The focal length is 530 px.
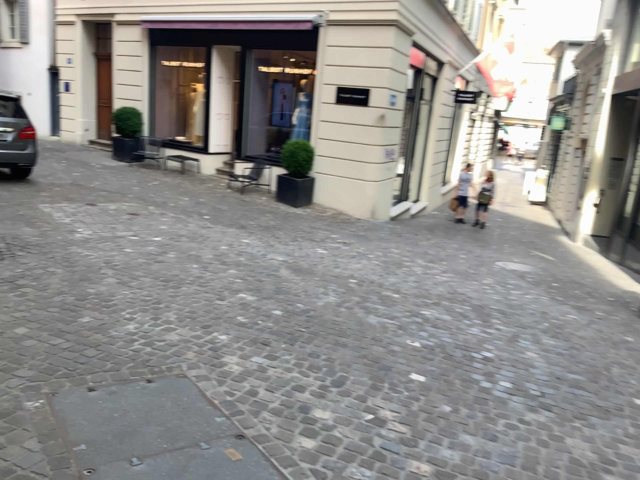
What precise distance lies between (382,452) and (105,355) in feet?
5.60

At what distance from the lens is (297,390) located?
2.96m

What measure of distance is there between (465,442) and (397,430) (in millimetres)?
332

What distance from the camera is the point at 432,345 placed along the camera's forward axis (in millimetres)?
4000

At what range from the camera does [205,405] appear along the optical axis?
2680mm

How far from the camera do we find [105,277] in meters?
4.62

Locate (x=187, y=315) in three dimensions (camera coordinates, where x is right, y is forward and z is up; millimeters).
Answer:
(-945, 3953, -555)

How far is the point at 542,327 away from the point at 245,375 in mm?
3110

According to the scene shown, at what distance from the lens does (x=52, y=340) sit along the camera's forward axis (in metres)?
3.22

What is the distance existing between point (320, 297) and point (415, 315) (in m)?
0.86

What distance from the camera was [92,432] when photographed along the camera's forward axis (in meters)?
2.31

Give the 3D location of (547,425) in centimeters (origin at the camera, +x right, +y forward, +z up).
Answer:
(128, 292, -101)

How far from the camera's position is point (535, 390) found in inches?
133

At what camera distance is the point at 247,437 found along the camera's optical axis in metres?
2.43

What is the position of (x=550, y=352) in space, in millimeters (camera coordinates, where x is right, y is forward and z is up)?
(1861, 4215, -888)

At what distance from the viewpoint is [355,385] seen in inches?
123

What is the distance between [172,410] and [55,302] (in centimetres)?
178
